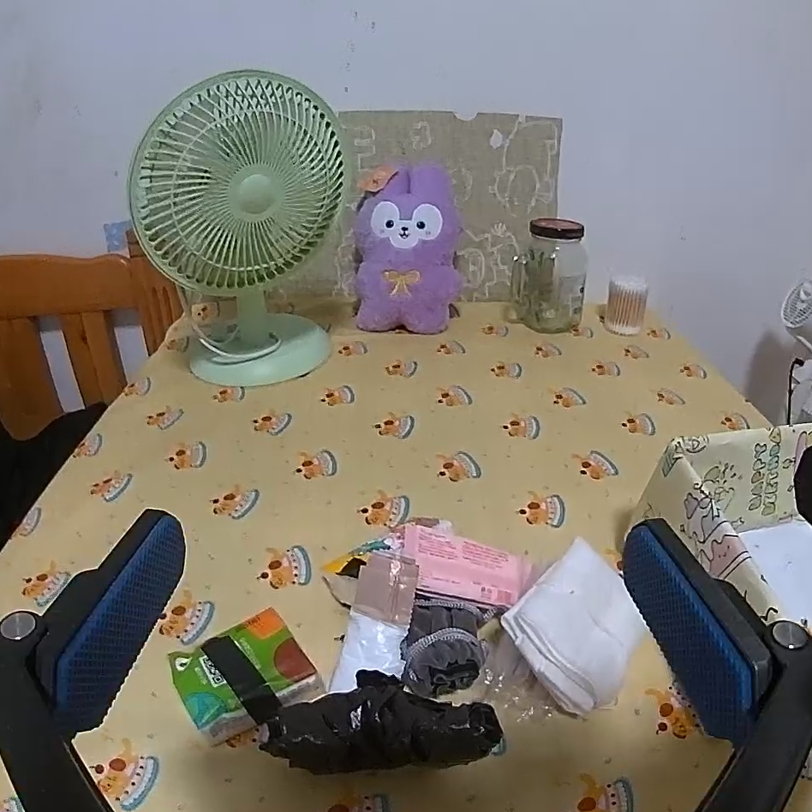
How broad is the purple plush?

~11.9 cm.

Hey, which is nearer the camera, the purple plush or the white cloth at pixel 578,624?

The white cloth.

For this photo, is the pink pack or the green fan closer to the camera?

The pink pack.

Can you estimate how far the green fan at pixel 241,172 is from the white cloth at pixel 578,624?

~41.3 cm.

